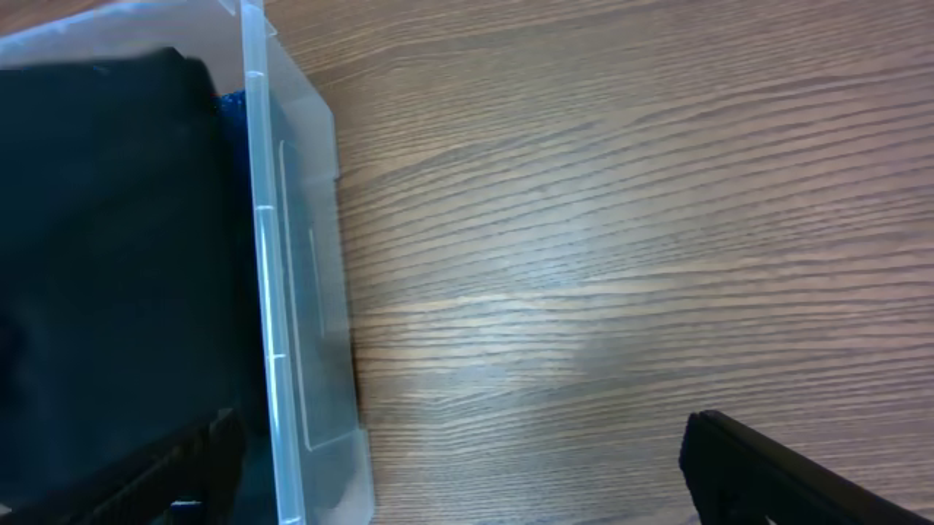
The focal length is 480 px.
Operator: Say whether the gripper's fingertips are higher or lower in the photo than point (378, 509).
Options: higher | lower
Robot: higher
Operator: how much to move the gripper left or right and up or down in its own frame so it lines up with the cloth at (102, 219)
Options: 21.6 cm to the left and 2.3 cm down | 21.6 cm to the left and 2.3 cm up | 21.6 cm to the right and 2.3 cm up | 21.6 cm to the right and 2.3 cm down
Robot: 21.6 cm to the left and 2.3 cm down
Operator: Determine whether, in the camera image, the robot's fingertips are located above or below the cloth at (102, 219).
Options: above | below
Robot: below
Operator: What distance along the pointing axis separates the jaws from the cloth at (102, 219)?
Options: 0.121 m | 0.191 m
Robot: 0.191 m
